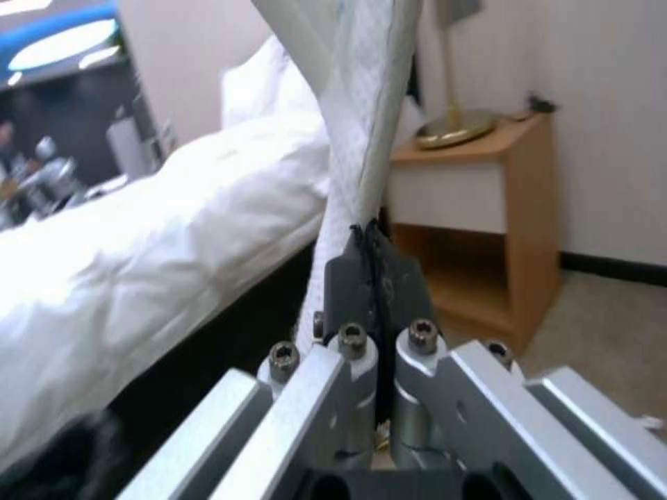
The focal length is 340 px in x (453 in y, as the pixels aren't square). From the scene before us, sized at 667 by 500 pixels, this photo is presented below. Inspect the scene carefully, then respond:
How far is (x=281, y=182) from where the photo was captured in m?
0.894

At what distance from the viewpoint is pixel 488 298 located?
1017mm

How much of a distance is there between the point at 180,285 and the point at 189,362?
0.175m

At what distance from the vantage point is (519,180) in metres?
0.841

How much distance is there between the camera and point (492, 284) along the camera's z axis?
106.6 centimetres

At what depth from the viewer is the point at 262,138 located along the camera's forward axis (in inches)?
38.49

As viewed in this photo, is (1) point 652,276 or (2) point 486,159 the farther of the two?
(1) point 652,276

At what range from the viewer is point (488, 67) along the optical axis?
110.2 cm

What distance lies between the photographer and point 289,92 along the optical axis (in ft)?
4.648

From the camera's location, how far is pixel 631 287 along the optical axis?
0.972 meters

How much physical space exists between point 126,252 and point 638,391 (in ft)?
3.703

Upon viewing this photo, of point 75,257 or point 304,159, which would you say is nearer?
point 75,257

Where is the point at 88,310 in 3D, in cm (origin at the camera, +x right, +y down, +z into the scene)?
(-47.7, 8.9, 64.7)

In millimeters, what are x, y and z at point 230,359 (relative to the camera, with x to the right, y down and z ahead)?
(-278, 219, 896)

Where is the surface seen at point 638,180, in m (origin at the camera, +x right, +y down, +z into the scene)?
(0.825, -0.142, 0.909)

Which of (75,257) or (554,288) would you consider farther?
(554,288)

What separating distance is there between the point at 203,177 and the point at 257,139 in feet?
0.638

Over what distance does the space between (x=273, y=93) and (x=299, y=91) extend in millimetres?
395

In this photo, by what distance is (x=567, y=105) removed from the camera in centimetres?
97.4

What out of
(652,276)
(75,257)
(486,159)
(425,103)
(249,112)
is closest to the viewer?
(75,257)

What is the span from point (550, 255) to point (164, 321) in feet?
3.504

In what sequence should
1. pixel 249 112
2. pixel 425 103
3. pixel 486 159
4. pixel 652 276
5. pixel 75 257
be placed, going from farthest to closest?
pixel 249 112, pixel 425 103, pixel 652 276, pixel 486 159, pixel 75 257

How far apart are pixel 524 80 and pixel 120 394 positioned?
126.2 cm
